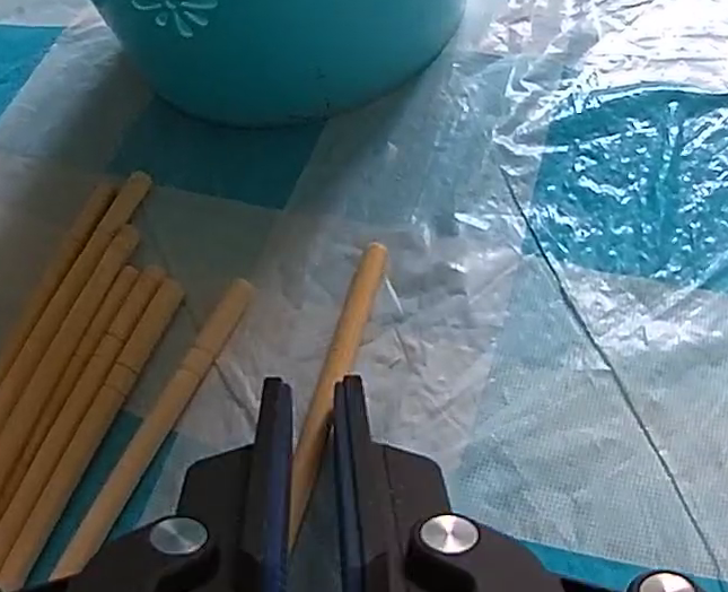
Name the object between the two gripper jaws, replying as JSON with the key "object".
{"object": "wooden stick"}
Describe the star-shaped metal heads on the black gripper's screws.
The metal heads on the gripper are round, not star-shaped.
From this vantage point, how far off is the point at column 224, row 189 in millimeters? No need to be exact.
174
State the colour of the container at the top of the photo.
It is teal.
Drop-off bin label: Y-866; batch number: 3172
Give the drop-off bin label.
The drop-off bin label is Y-866.
